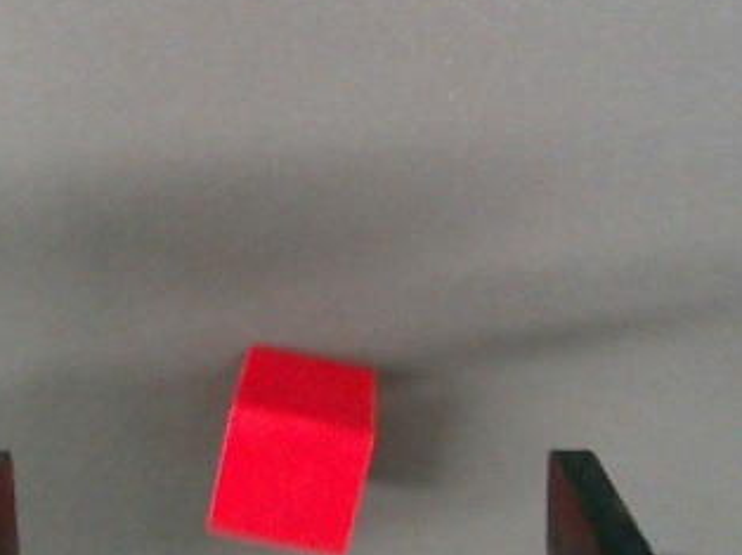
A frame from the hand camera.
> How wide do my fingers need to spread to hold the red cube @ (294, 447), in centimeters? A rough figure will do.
3 centimeters.
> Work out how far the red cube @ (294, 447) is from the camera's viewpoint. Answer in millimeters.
215 millimeters.
